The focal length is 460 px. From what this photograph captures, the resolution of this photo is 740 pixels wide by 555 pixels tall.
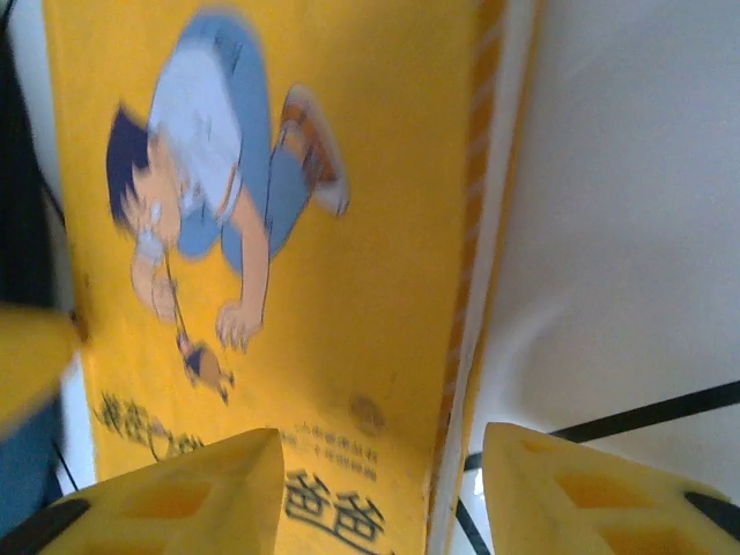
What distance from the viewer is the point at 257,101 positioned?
11.0 cm

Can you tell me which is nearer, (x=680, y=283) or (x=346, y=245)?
(x=680, y=283)

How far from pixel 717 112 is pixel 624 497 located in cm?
6.2

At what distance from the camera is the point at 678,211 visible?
78mm

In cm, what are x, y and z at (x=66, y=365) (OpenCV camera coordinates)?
(-9.6, 2.7, 14.4)

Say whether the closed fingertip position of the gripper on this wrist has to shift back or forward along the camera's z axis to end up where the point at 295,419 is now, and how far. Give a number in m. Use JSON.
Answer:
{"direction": "forward", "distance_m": 0.031}

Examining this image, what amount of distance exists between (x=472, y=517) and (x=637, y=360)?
2.24 inches

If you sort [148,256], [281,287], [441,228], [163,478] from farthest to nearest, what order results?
[148,256], [281,287], [441,228], [163,478]

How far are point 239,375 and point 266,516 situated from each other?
55mm

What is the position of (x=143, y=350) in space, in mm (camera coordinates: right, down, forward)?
(-77, 23, 155)

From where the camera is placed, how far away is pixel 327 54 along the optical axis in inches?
3.84

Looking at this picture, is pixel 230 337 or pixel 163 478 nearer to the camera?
pixel 163 478

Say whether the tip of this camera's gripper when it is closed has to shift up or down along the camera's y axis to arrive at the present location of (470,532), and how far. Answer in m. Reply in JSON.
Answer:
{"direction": "down", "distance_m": 0.028}

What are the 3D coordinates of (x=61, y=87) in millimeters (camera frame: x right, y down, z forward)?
(-101, -64, 149)

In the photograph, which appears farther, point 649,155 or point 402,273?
point 402,273

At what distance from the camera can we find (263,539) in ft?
0.27

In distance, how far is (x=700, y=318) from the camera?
7.9cm

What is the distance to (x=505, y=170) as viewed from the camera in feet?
0.29

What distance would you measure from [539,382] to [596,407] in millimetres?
12

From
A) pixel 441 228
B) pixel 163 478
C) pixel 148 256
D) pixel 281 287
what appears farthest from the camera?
pixel 148 256

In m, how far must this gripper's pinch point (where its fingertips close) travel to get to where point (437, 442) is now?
0.02

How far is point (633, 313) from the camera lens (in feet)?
0.28

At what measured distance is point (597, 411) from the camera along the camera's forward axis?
0.299ft

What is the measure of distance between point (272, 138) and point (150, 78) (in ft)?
0.16

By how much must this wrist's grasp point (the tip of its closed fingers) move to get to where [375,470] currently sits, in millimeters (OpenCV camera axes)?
(-1, 13, 21)

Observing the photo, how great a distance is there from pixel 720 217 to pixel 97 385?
199mm

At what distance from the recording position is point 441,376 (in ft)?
0.33
